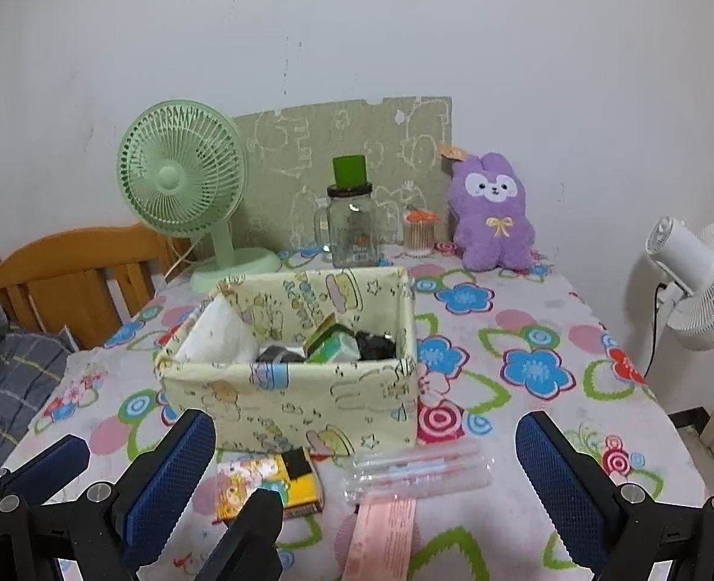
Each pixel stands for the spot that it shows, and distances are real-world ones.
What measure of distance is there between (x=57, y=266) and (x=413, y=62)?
1.005m

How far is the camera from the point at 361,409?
0.795 feet

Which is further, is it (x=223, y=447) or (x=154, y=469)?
(x=223, y=447)

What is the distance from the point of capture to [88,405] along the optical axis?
342 mm

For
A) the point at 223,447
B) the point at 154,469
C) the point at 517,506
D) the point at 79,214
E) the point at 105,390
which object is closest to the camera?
the point at 154,469

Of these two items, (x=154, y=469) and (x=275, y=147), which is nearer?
(x=154, y=469)

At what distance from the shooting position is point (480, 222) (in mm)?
553

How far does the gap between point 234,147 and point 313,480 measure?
0.432m

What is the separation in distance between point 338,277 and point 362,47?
469mm

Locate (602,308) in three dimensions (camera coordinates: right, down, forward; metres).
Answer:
(0.580, 0.036, 0.734)

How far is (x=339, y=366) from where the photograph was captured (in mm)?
228

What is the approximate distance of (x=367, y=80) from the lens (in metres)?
0.588

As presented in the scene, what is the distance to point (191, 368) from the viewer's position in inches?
9.34

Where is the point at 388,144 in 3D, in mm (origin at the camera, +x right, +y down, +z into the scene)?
(57, -269, 638)

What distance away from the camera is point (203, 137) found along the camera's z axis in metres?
0.442

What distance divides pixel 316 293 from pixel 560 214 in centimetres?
55.9

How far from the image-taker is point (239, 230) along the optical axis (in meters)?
0.733
